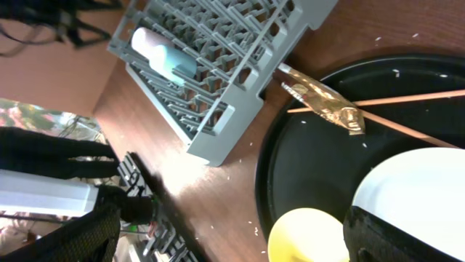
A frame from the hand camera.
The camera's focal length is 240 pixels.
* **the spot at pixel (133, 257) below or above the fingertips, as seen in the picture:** below
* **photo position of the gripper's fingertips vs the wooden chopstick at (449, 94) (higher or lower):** lower
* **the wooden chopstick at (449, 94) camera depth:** 29cm
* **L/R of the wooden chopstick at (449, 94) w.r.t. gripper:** right
